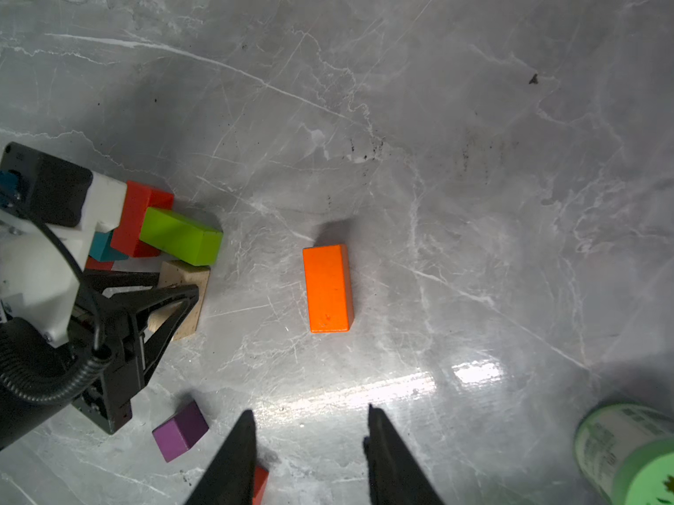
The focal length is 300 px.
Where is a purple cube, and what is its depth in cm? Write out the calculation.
Position in the image: (183, 429)
Edges: (170, 418), (191, 446)
Span in pixels = √((191 - 170)² + (446 - 418)²) = 35 px
Physical span ≈ 3.0 cm
Distance = focal length · physical span / span in pixels = 300 · 3.0 / 35 = 25.7 cm
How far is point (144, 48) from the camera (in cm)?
29.0
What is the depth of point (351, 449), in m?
0.247
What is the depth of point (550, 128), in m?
0.202
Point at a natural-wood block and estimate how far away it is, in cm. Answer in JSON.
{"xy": [177, 272], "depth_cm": 25.9}
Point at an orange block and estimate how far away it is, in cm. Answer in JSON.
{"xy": [330, 310], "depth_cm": 21.8}
